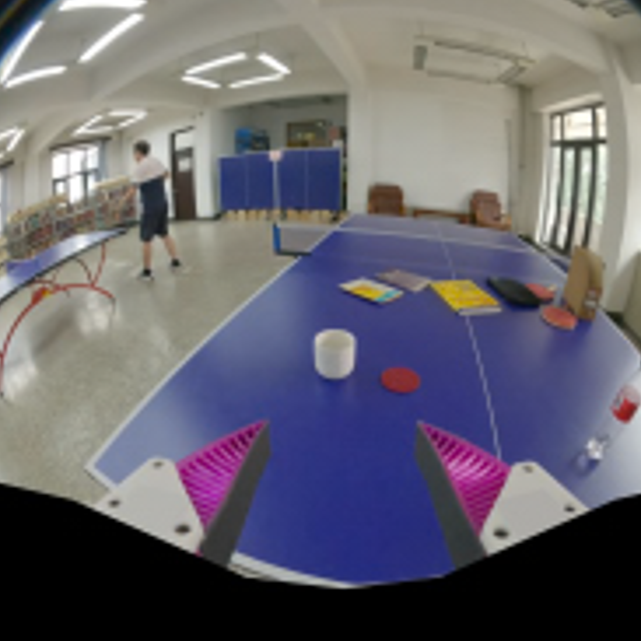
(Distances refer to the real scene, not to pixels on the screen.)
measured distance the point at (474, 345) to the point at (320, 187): 20.5 ft.
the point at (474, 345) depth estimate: 2.6 ft.
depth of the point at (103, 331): 8.4 ft.
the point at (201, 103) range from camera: 18.5 ft.
